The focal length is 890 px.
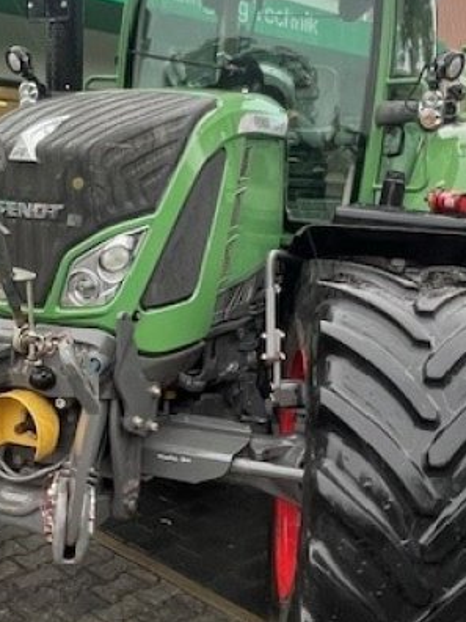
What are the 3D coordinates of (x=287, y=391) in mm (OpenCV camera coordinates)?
(162, 239, 2630)

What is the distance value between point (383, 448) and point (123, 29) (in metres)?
2.42

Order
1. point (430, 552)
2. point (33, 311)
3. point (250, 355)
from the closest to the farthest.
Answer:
point (430, 552) < point (33, 311) < point (250, 355)

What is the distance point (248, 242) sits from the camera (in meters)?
2.96

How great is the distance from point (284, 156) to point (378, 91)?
0.58 metres

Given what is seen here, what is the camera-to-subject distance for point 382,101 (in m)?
3.49

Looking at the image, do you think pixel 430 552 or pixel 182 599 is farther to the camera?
pixel 182 599

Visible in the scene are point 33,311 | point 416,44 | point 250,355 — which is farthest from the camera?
point 416,44

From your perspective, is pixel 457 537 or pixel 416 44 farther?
pixel 416 44

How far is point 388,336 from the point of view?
7.63 feet

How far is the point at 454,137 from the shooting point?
461 cm

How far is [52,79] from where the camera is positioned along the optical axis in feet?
12.5

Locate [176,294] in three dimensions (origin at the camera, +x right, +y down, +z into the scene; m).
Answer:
(-0.17, -0.05, 2.61)

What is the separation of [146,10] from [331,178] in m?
1.08

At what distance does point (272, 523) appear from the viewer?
11.5ft

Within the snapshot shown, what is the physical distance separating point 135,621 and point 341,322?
1.42m

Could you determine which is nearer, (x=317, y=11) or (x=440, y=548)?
(x=440, y=548)

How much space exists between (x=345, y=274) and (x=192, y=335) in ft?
1.65

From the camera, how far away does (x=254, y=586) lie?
3383mm

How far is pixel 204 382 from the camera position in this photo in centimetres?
291

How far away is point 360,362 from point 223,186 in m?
0.76

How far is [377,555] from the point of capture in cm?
213

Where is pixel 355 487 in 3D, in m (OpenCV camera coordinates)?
(0.30, 0.43, 2.16)
